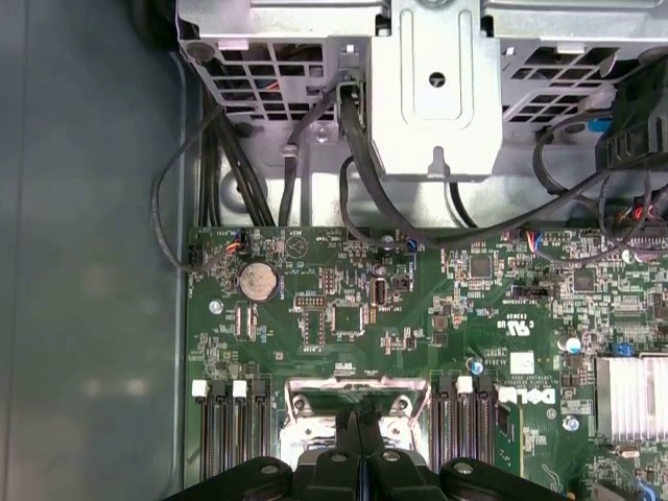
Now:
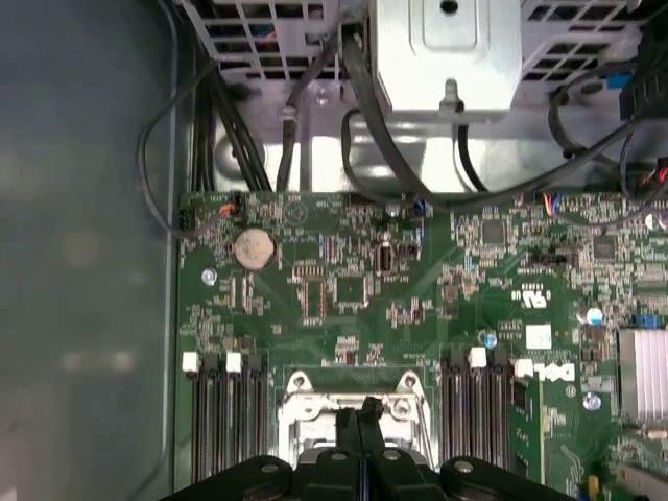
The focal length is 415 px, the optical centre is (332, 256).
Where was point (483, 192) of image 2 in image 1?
[472, 228]
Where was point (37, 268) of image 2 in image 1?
[69, 323]
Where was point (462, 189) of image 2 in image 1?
[453, 223]
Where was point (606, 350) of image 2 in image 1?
[585, 375]
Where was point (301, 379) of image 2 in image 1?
[301, 402]
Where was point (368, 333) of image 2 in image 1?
[364, 360]
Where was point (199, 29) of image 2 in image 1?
[208, 83]
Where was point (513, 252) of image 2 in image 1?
[499, 284]
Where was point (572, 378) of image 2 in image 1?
[553, 401]
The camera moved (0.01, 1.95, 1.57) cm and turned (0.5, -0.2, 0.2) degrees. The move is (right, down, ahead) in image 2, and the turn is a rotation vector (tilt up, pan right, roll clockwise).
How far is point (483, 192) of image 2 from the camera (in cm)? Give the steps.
Same point in image 1: (472, 228)
Lens distortion: small
Corrected for the turn = (472, 228) rotated by (-0.5, 0.2, -0.2) degrees = (473, 231)
Shift in y = 231 − 192 = 39 px
Pixels from centre = 231 − 256 = -25 px
Depth = (focal length × move down − pixels from centre × move ahead) ÷ shift = (415 × 1.95 − (-25) × 1.57) ÷ 39 = (809.25 − (-39.25)) ÷ 39 = 848.5 ÷ 39 = 21.8 cm
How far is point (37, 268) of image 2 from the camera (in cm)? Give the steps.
Same point in image 1: (69, 323)
Lens distortion: small
Corrected for the turn = (69, 323) rotated by (-0.5, 0.2, -0.2) degrees = (71, 327)
Shift in y = 327 − 268 = 59 px
Pixels from centre = 327 − 256 = 71 px
Depth = (focal length × move down − pixels from centre × move ahead) ÷ shift = (415 × 1.95 − 71 × 1.57) ÷ 59 = (809.25 − 111.47) ÷ 59 = 697.78 ÷ 59 = 11.8 cm
